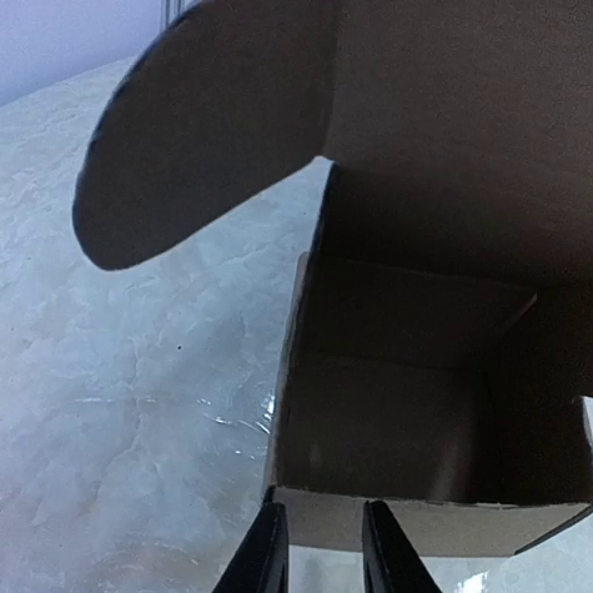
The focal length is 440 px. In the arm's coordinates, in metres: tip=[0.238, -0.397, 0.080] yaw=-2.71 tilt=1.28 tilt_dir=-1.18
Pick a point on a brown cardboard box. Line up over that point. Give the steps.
Brown cardboard box: pixel (487, 315)
Spot straight below the gripper: (295, 577)
Error right in the picture ≈ 0.079 m
Error up in the picture ≈ 0.098 m
Picture right, in the arm's axes = (cos(yaw), sin(yaw)) = (cos(-2.71), sin(-2.71)) = (-0.908, -0.418)
Picture up, in the arm's axes = (-sin(yaw), cos(yaw)) = (0.418, -0.908)
Move = error right · picture right + error up · picture up = 0.079 · (-0.908, -0.418) + 0.098 · (0.418, -0.908) = (-0.031, -0.122) m
New position = tip + move = (0.238, -0.397) + (-0.031, -0.122) = (0.207, -0.519) m
Distance to move = √((-0.031)² + (-0.122)²) = 0.126 m
Lined up before moving (within 0.02 m)? 0.126 ≥ 0.02, so no
